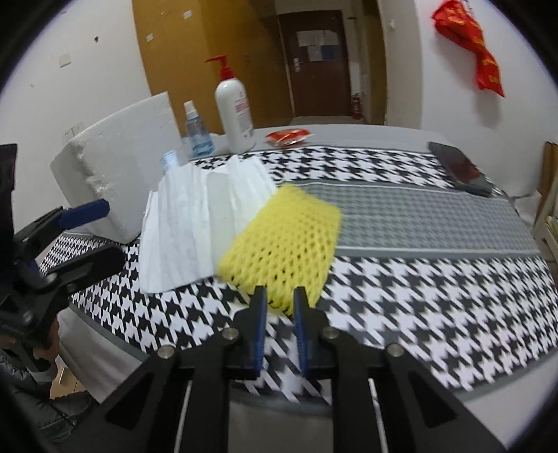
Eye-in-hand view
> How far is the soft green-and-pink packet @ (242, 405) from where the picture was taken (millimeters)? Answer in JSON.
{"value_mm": null}
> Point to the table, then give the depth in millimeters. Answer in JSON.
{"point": [419, 279], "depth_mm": 143}
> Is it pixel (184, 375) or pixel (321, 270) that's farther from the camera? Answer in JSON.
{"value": "pixel (321, 270)"}
